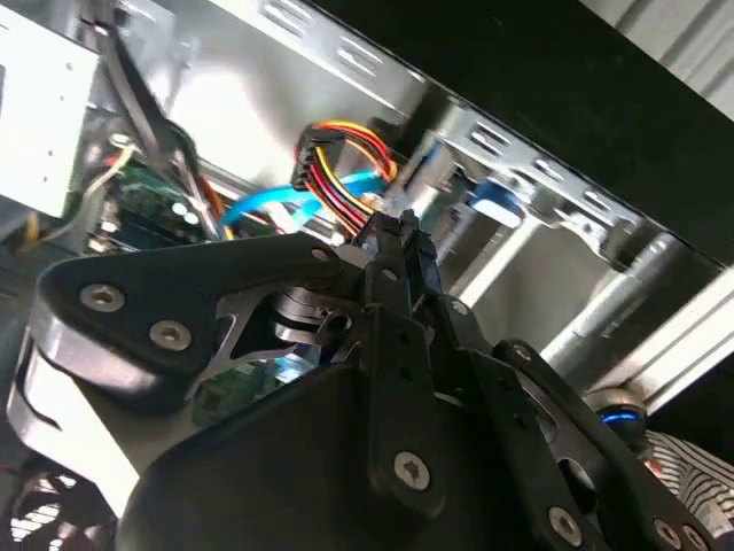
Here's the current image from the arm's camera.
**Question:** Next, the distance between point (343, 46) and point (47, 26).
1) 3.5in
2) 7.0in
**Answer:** 1)

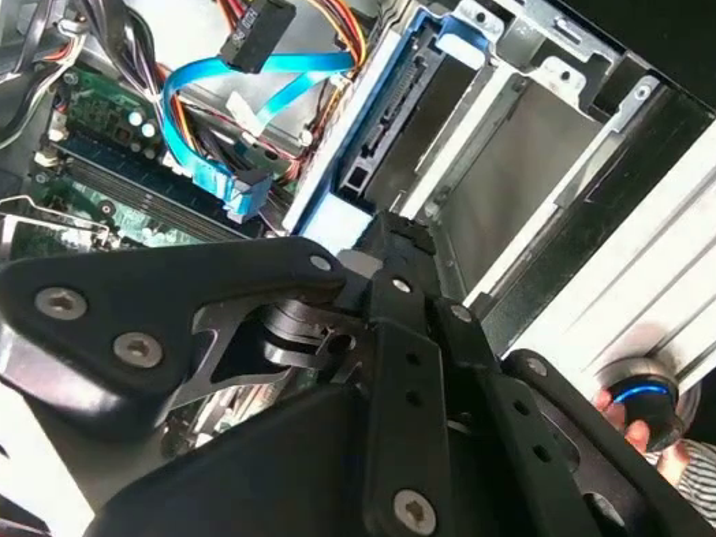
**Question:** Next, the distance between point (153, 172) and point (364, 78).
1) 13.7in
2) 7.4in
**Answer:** 2)

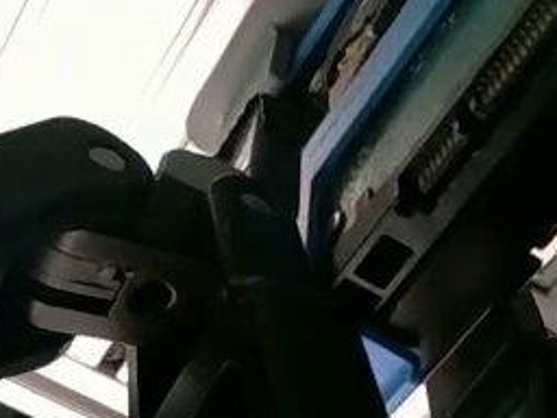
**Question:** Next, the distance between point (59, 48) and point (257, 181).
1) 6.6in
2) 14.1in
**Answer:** 1)

